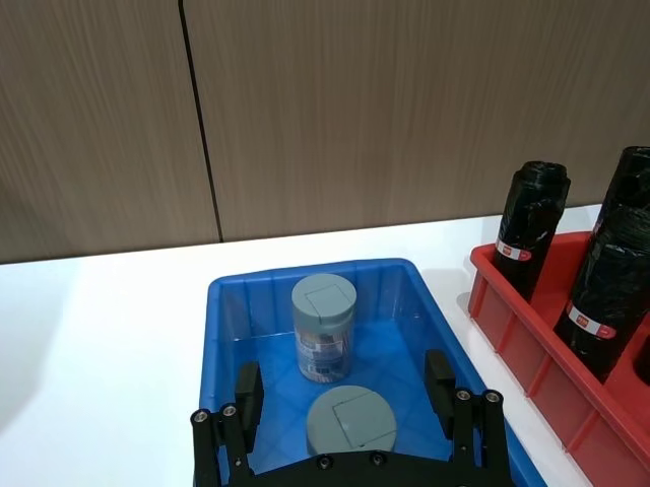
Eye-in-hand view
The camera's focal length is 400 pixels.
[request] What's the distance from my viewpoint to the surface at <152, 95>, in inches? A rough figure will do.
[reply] The camera is 16 in from the surface at <152, 95>.
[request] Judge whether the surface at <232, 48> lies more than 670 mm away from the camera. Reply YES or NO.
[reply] NO
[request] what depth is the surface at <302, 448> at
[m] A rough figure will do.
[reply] The surface at <302, 448> sits about 0.29 m away.
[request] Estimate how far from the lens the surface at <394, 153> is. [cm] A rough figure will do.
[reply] Looks like 50 cm.
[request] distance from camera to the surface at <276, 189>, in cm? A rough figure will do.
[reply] Estimated at 49 cm.
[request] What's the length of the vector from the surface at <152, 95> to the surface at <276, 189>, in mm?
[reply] Best guess: 168 mm.
